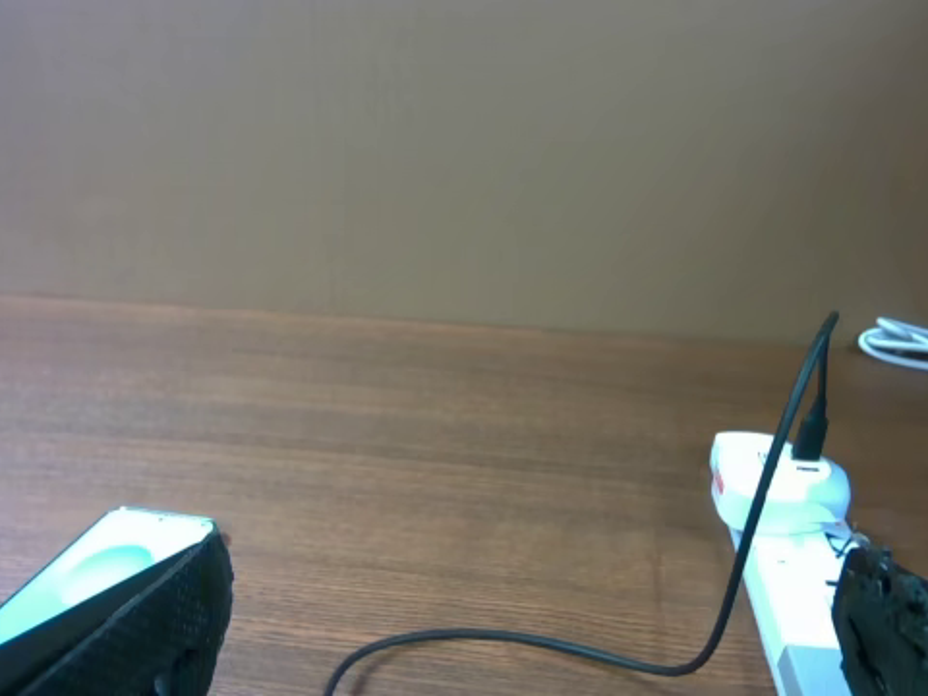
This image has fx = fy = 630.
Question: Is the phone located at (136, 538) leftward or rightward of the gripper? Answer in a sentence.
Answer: In this image, the phone located at (136, 538) sits on the gripper's left.

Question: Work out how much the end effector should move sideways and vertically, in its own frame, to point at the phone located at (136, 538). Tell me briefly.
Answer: The gripper should go 8.6 inches left and 6.5 inches down.

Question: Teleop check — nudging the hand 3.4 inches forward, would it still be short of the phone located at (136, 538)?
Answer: yes

